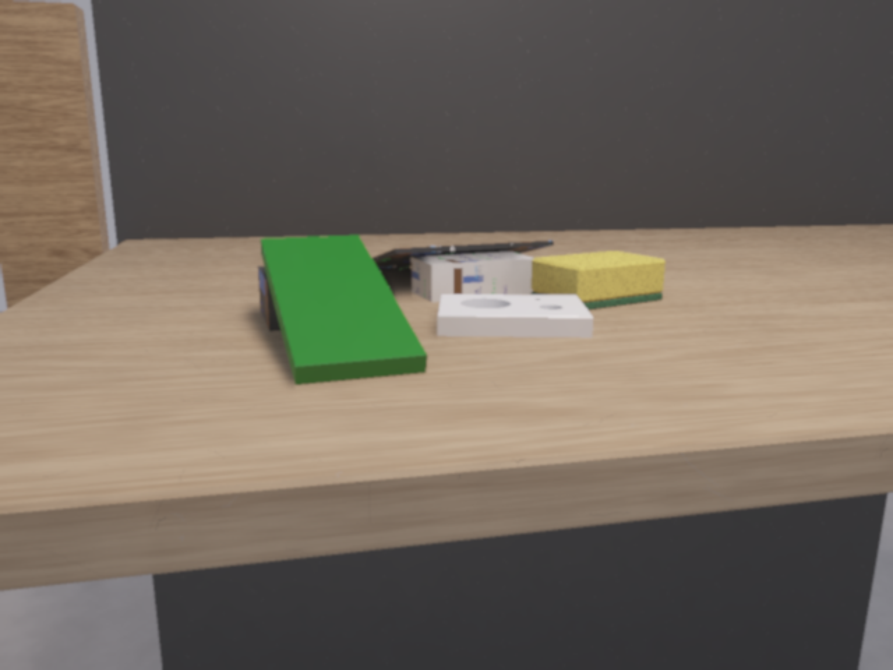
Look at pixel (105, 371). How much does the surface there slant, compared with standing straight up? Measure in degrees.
90
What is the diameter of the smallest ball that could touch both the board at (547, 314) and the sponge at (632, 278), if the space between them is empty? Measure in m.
0.005
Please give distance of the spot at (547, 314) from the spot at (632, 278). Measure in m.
0.117
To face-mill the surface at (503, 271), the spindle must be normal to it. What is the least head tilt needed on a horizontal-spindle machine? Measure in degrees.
0
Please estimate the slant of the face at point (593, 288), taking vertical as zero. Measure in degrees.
0
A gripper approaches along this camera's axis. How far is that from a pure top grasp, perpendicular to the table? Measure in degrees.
76
